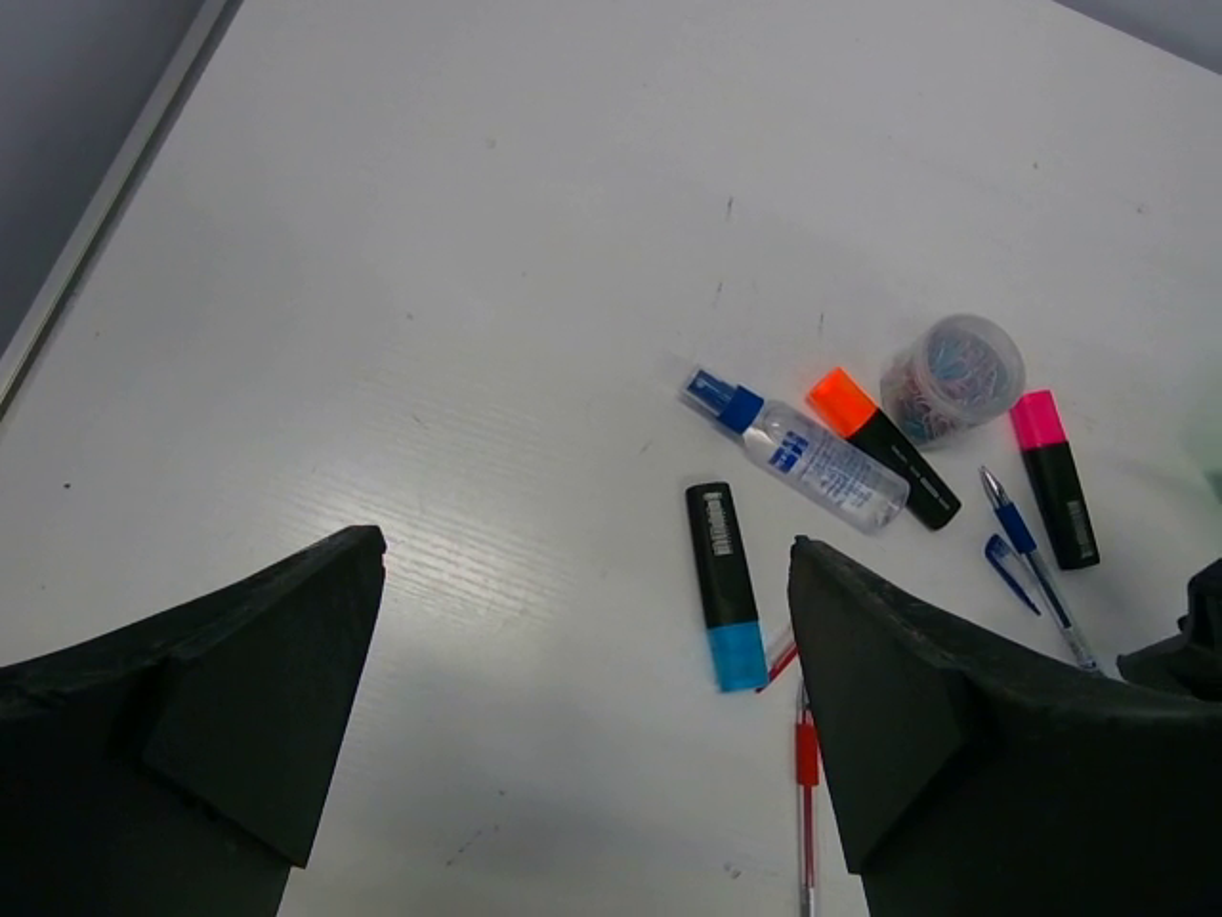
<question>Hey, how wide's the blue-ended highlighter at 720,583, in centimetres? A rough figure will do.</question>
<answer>Somewhere near 3 centimetres.</answer>
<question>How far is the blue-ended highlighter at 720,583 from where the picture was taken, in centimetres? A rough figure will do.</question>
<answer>It's 37 centimetres away.</answer>
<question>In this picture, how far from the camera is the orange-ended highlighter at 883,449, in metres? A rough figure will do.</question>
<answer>Close to 0.41 metres.</answer>
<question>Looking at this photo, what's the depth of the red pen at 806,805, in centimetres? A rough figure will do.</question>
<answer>Approximately 37 centimetres.</answer>
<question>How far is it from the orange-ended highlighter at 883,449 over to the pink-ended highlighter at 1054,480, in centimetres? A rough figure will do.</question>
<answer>Somewhere around 11 centimetres.</answer>
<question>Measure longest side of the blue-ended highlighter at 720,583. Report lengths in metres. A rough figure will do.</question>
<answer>Roughly 0.10 metres at its longest.</answer>
